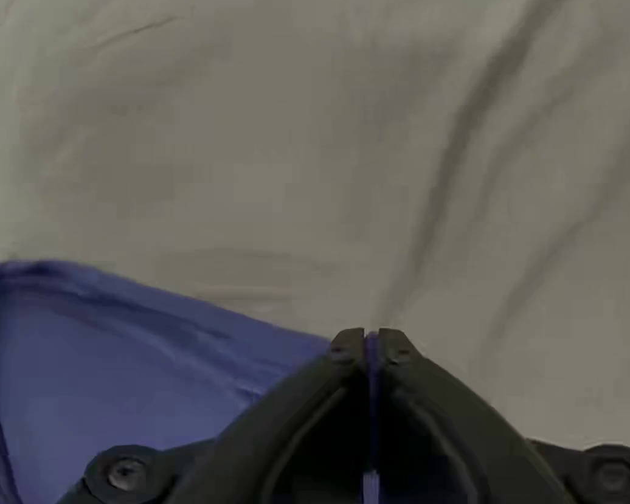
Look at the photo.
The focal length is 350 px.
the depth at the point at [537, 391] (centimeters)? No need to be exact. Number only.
16
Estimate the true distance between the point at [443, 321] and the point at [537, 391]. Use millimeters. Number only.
70
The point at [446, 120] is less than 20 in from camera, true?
yep
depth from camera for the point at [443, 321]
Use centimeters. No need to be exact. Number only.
17
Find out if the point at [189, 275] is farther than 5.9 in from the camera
yep
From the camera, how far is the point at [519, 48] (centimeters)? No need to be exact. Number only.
17
